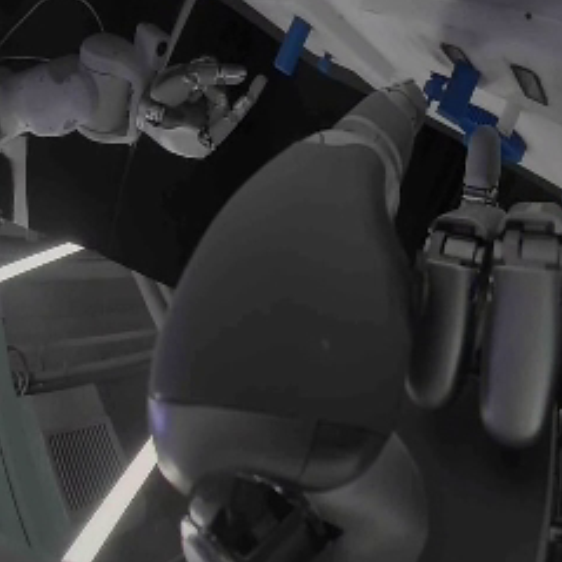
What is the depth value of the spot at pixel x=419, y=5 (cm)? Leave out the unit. 9.7
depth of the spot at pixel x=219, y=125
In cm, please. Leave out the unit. 36.3
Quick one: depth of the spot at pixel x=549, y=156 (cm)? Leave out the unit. 15.3
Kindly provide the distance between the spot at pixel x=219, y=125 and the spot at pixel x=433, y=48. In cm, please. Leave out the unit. 29.4
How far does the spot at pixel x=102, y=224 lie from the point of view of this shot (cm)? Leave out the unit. 121.9
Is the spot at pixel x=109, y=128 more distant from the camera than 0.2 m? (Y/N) Y
